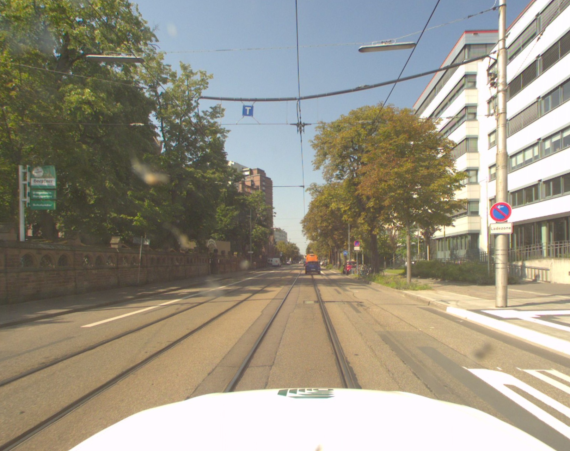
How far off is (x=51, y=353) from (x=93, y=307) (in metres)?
7.46

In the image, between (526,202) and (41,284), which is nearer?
(41,284)

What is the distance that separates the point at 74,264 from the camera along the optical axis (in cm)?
1589

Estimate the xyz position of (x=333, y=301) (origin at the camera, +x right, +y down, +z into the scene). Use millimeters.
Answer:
(1867, 2832, 12552)

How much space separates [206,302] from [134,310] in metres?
2.50

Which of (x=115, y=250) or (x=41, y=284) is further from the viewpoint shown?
(x=115, y=250)

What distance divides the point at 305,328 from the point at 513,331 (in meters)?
4.56

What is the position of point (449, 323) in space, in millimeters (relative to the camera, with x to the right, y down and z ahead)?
(4225, 2471, 8344)

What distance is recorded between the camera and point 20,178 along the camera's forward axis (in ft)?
46.6

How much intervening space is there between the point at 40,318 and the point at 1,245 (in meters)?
3.91

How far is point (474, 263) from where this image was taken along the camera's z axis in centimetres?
2166

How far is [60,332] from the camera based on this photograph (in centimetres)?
788

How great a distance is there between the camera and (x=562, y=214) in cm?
2234

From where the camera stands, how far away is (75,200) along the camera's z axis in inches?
836

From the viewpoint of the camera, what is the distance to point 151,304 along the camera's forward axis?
13350mm

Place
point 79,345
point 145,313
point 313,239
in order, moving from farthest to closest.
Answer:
1. point 313,239
2. point 145,313
3. point 79,345

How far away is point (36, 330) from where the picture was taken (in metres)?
8.30

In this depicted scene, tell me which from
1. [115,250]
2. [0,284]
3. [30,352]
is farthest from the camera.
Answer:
[115,250]

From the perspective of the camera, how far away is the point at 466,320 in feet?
29.1

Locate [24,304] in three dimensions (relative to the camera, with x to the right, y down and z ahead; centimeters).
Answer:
(-934, 285, 1257)

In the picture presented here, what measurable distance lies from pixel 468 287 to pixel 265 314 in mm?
12674

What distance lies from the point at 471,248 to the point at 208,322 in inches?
1221

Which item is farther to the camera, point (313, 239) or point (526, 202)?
point (313, 239)
